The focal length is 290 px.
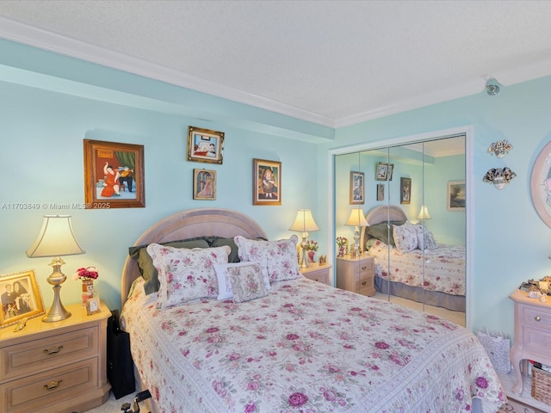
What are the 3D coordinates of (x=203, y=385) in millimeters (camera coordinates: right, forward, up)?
(-320, 1286, -796)

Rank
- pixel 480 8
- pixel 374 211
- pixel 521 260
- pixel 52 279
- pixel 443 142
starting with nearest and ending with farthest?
1. pixel 480 8
2. pixel 52 279
3. pixel 521 260
4. pixel 443 142
5. pixel 374 211

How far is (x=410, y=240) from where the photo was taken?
3.18 meters

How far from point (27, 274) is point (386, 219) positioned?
3.34m

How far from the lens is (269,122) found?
314 centimetres

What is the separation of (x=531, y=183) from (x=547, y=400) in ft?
5.21

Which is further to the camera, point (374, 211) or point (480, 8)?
point (374, 211)

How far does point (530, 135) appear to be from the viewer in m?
2.35

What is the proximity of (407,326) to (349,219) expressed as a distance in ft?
7.01

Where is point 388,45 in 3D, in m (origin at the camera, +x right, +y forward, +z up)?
(0.79, 2.01, 1.12)

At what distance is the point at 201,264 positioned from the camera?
2.28 m

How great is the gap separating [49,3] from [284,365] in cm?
225

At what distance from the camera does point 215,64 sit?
2.28 metres

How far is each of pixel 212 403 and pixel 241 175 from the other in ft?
7.94

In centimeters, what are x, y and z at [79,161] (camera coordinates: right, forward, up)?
(-156, 230, 36)

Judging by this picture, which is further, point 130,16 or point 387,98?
point 387,98

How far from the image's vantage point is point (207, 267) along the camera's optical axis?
2.29 m

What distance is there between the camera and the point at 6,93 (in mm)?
2029

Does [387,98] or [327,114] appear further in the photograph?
[327,114]

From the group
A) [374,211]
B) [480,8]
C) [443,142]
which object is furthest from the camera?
[374,211]

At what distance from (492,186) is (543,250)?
629 mm

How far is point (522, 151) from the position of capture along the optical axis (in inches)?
94.1

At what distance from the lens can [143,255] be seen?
2379mm
